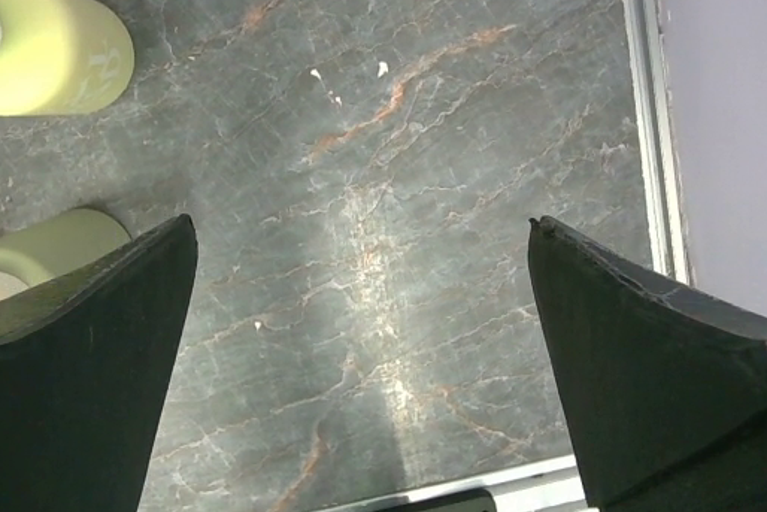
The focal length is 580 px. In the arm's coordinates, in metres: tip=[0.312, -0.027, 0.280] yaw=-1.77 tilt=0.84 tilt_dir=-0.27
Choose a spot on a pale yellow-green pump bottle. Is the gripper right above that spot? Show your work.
Pale yellow-green pump bottle: pixel (11, 42)
Spot straight below the gripper: (332, 174)
Offset right in the image ~ -0.153 m
Offset up in the image ~ 0.070 m
Image right, in the arm's axes = (cos(yaw), sin(yaw)) = (cos(-1.77), sin(-1.77)) = (-0.198, -0.980)
Image up, in the arm's axes = (-sin(yaw), cos(yaw)) = (0.980, -0.198)
Move = offset right * image right + offset up * image up = -0.153 * (-0.198, -0.980) + 0.070 * (0.980, -0.198) = (0.099, 0.136) m
Target = tip + move = (0.312, -0.027) + (0.099, 0.136) = (0.411, 0.109) m
Length of the move = sqrt(0.099**2 + 0.136**2) = 0.168 m
Lined up (within 0.02 m)? 0.168 >= 0.02, so no
